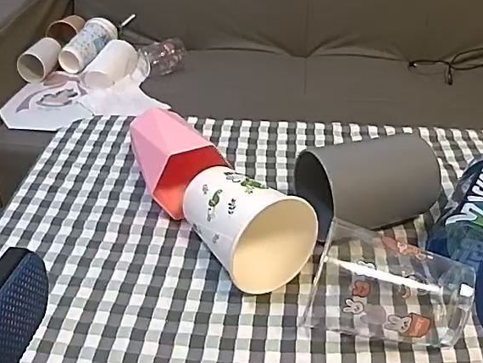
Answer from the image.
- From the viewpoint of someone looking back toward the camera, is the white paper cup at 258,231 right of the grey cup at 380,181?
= yes
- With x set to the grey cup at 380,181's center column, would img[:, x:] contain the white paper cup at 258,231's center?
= no
